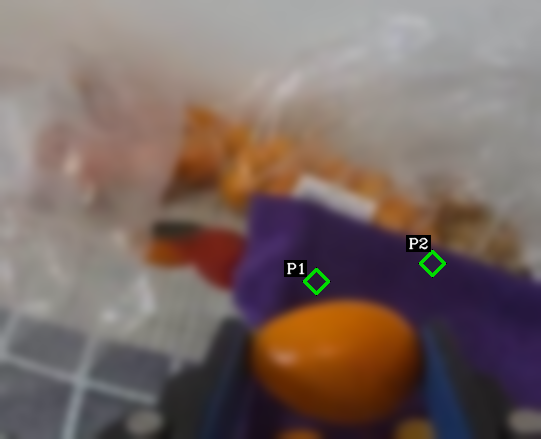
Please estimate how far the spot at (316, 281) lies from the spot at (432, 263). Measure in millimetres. 79 mm
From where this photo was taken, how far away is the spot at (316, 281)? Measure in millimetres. 276 mm
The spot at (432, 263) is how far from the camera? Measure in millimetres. 294 mm
